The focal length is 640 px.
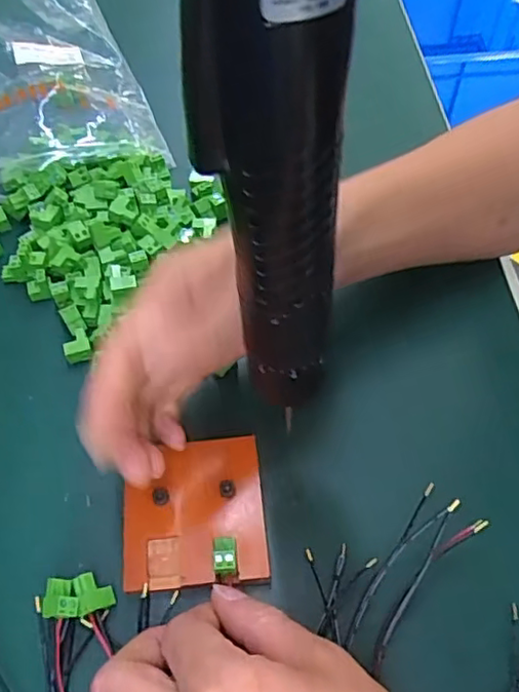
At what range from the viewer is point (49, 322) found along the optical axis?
403 millimetres

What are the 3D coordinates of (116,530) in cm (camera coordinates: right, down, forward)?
(-7.5, 9.6, 32.8)

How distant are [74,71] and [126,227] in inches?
6.02

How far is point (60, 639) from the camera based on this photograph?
0.30 m

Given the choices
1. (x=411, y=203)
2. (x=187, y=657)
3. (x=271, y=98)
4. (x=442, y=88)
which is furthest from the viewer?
(x=442, y=88)

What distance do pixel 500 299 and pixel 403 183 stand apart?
0.364ft

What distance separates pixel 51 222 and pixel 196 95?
297 millimetres

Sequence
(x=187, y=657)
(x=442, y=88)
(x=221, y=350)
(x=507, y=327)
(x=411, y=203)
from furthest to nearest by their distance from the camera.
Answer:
1. (x=442, y=88)
2. (x=507, y=327)
3. (x=411, y=203)
4. (x=221, y=350)
5. (x=187, y=657)

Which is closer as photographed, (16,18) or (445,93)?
(16,18)

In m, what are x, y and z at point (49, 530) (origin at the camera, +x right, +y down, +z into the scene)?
(-0.112, 0.098, 0.334)

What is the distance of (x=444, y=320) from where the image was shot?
16.23 inches

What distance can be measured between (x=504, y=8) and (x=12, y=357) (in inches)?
49.52

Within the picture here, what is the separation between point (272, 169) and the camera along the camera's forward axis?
18.5 centimetres

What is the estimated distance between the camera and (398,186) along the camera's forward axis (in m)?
0.35

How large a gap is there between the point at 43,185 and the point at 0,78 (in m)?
0.15

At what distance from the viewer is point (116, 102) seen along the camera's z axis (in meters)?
0.49

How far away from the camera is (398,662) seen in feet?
0.96

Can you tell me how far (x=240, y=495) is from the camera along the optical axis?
0.33 meters

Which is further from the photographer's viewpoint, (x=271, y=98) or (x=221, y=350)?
(x=221, y=350)

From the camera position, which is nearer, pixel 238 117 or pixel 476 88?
pixel 238 117

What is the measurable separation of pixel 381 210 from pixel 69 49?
0.30 m

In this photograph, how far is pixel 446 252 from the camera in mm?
388

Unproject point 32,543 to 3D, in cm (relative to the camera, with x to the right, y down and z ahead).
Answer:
(-12.0, 10.4, 33.0)
